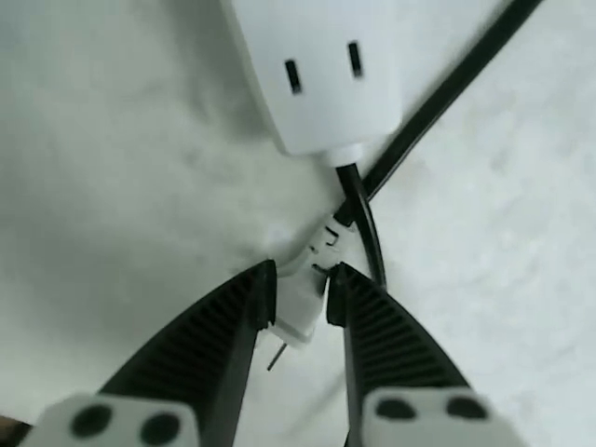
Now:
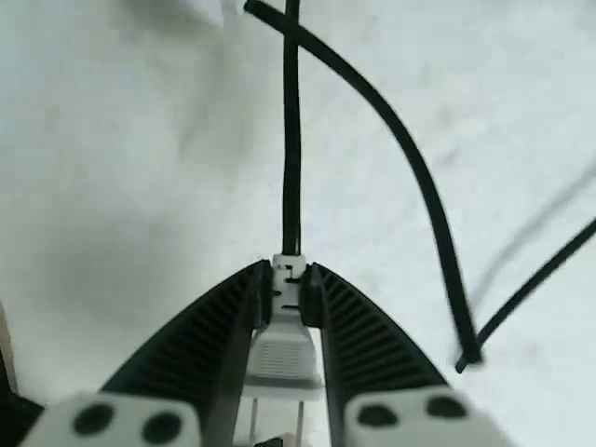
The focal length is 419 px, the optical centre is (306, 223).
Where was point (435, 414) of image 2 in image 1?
on the gripper
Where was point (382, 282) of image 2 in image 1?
[527, 399]
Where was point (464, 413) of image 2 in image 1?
on the gripper
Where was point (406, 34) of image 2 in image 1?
out of view
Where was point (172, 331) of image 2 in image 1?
on the gripper
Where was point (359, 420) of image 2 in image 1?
on the gripper
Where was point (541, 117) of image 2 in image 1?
out of view
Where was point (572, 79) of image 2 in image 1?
out of view
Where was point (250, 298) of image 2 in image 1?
on the gripper
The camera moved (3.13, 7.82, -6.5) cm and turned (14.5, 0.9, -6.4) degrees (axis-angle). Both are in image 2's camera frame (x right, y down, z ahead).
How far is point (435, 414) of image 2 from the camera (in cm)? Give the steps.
In image 1: it moves with the camera, so can't triangulate
Depth ≈ 7.3 cm
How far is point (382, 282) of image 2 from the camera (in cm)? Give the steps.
In image 1: (527, 399)
Lens distortion: small
Without the rotation = (527, 399) rotated by (-14.5, -0.9, 6.4) degrees = (524, 569)
Parallax in y = 569 - 282 = 287 px
Pixels from centre = 569 - 223 = 346 px
Depth = (focal length · move down - pixels from centre · move ahead) / parallax = (419 · 7.82 - 346 · (-6.5)) / 287 = (3276.58 - (-2249)) / 287 = 5525.58 / 287 = 19.3 cm
